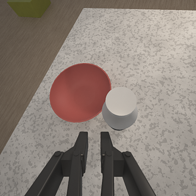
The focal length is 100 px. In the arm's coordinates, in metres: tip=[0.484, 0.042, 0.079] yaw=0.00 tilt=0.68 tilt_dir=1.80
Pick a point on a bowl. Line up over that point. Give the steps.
Bowl: pixel (79, 92)
Where the gripper would land if lowered straight down: (106, 135)
Offset right in the image ≈ -0.075 m
Offset up in the image ≈ 0.119 m
Image right, in the arm's axes = (cos(yaw), sin(yaw)) = (cos(0.00), sin(0.00)) = (1.000, 0.000)
Image up, in the arm's axes = (-sin(yaw), cos(yaw)) = (0.000, 1.000)
Move = offset right × image right + offset up × image up = -0.075 × (1.000, 0.000) + 0.119 × (0.000, 1.000) = (-0.075, 0.119) m
New position = tip + move = (0.484, 0.042) + (-0.075, 0.119) = (0.409, 0.161) m
Distance to move = √((-0.075)² + 0.119²) = 0.141 m
Lined up already (within 0.02 m)? 0.141 ≥ 0.02, so no
